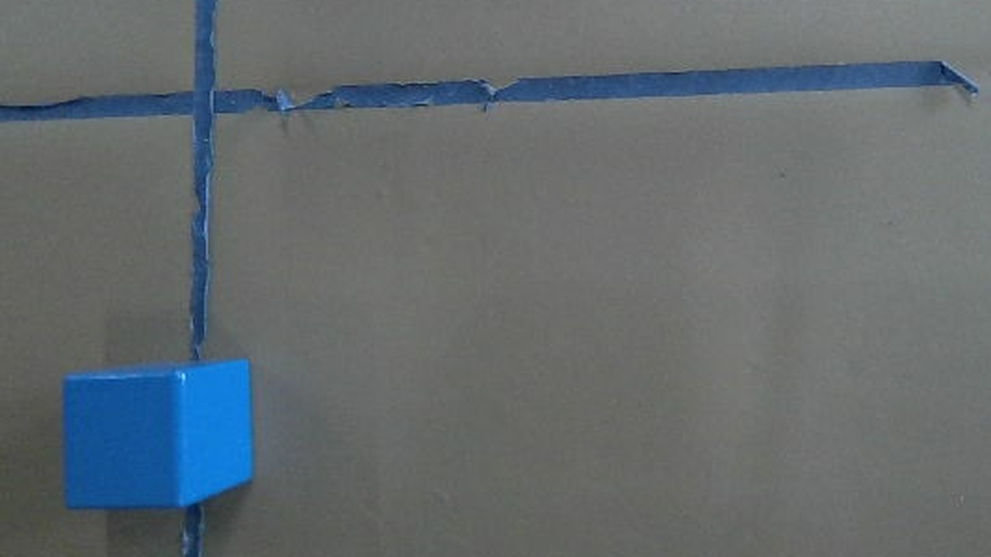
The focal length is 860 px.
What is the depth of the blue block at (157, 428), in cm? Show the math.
Actual span ≈ 5.1 cm
Edges: (155, 365), (160, 506)
Apparent span = √((160 − 155)² + (506 − 365)²) = 141 px
Distance = focal length × actual span ÷ apparent span = 860 × 5.1 ÷ 141 = 31.1 cm
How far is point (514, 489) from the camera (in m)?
0.345
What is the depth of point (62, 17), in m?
0.381
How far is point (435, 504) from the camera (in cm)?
34.8
